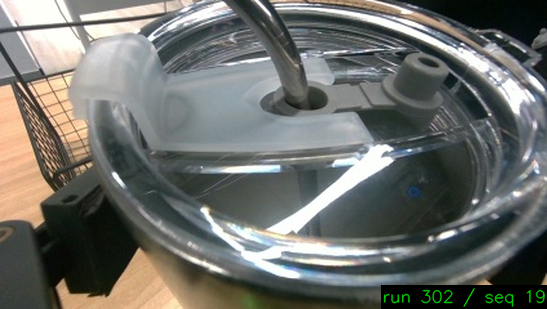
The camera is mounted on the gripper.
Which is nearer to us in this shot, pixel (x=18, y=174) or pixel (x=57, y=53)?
Pixel (x=18, y=174) is closer.
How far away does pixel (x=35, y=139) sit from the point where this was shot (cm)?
Close to 20.5 cm.
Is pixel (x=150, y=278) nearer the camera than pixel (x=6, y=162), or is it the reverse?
Pretty sure it's pixel (x=150, y=278).
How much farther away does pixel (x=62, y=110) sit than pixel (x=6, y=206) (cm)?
By about 9.9 cm.
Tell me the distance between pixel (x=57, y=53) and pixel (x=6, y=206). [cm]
Best guess: 196.7 cm.
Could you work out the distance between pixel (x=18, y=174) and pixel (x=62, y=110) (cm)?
I'd say 10.6 cm.
